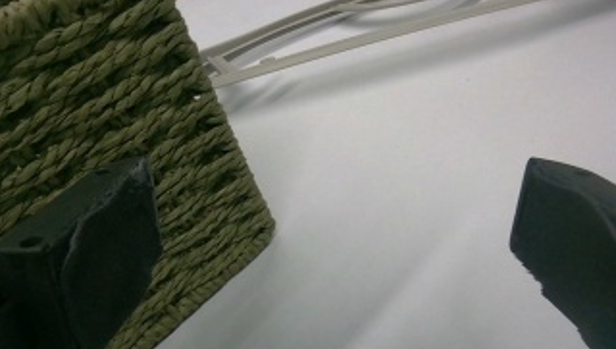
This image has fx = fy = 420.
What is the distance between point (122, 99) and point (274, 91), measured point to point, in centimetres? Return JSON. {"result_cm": 16}
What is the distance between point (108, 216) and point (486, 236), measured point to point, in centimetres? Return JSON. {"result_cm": 14}
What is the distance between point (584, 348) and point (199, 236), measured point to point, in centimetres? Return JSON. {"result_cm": 13}
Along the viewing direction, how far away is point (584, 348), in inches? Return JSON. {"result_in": 5}
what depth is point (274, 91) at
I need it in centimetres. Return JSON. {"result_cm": 28}
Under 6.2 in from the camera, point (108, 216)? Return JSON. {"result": true}
